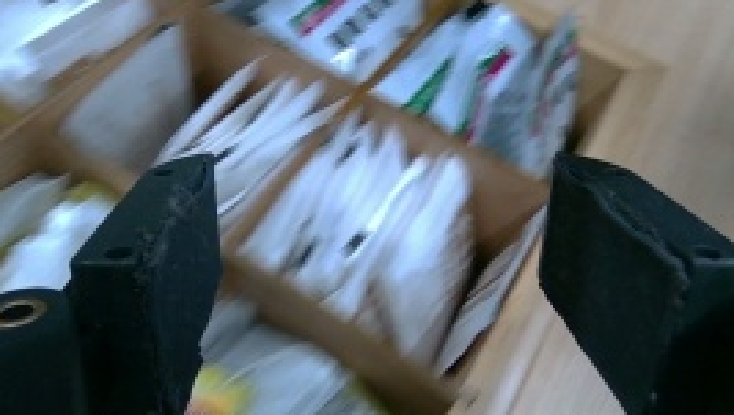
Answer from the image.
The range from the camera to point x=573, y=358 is 228 millimeters.
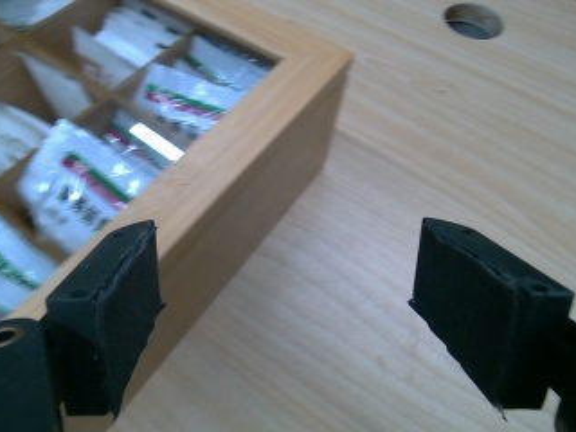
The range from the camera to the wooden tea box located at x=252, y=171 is 154 millimeters.
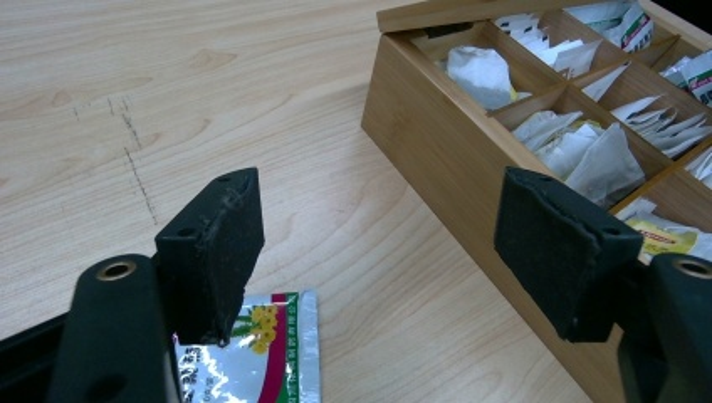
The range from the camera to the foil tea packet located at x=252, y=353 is 163 millimeters.
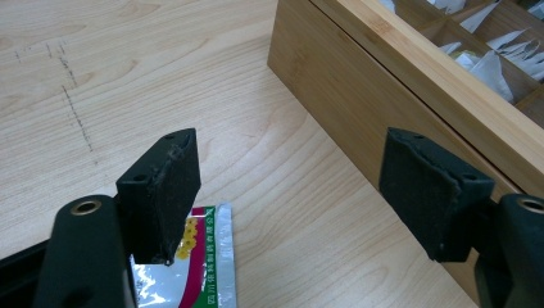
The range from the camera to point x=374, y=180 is 190 millimeters.
